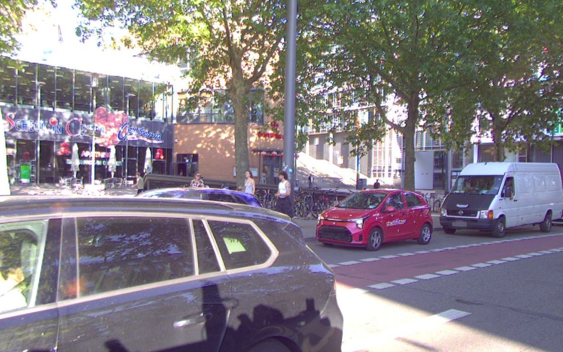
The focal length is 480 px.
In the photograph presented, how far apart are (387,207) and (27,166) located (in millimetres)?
34312

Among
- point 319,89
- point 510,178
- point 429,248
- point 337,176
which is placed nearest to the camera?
point 429,248

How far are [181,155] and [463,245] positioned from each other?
1565 inches

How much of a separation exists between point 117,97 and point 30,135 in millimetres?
16104

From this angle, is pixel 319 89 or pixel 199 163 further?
pixel 199 163

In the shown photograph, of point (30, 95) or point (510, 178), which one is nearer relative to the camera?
point (510, 178)

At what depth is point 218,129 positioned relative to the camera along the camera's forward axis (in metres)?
44.8

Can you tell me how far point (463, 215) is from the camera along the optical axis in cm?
1612

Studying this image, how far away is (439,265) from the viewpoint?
9.61 m

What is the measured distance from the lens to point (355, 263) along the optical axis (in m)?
9.41

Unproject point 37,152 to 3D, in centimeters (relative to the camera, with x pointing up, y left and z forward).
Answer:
(185, 1941, 3662)

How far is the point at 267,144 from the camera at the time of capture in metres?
45.7

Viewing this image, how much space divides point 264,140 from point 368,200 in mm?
32246

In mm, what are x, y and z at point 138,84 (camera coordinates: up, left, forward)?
(8120, 13293, 43361)

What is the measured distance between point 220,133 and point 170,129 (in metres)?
5.18

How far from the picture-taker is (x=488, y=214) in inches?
624

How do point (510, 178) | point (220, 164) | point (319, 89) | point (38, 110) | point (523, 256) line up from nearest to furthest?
point (523, 256) → point (510, 178) → point (319, 89) → point (38, 110) → point (220, 164)

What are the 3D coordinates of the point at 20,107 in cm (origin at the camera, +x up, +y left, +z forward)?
(523, 2084, 3662)

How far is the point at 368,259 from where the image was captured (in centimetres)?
994

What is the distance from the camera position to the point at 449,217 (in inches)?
650

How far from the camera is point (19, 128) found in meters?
36.6

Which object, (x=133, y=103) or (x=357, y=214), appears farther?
(x=133, y=103)

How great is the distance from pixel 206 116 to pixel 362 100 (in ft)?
61.6
